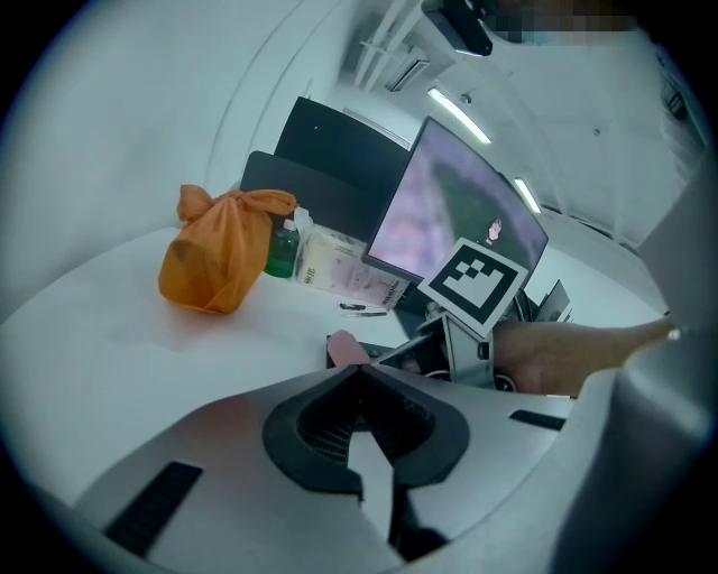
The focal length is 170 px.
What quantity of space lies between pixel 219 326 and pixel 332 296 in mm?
246

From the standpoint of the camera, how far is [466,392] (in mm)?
64

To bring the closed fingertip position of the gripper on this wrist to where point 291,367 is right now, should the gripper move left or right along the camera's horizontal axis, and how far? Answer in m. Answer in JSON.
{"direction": "left", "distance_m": 0.093}

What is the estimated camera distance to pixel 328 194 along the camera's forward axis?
1.248 feet

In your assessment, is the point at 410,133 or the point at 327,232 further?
the point at 410,133

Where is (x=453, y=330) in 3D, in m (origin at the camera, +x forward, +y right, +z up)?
(0.106, 0.067, -0.032)

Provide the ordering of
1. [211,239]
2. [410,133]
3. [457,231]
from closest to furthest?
[211,239]
[457,231]
[410,133]

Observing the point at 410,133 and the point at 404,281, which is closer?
the point at 404,281

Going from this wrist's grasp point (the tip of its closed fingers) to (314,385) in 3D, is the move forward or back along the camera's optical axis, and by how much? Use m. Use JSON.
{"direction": "back", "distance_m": 0.031}

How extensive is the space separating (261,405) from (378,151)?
1.999 ft

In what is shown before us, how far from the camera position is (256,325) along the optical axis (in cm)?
22.7

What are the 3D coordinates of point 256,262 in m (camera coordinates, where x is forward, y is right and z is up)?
(0.281, -0.184, 0.038)

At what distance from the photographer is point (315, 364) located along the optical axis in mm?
216

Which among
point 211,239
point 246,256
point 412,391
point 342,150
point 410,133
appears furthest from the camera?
point 410,133

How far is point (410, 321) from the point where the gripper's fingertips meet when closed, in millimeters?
355

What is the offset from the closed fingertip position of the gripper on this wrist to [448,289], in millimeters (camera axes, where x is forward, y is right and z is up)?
(9, 60, 49)

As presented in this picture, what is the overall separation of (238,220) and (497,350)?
326 mm

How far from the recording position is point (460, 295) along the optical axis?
0.367 feet

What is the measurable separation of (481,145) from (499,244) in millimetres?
3628

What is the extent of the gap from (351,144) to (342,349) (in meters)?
0.543

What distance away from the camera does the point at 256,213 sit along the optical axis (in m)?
0.264

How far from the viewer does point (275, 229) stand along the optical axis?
35.1 cm

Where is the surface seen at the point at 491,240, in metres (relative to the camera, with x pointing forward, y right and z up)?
(0.345, 0.330, 0.107)

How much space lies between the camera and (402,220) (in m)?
0.308

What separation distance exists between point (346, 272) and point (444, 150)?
332 millimetres

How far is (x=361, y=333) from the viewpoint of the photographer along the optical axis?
1.056 feet
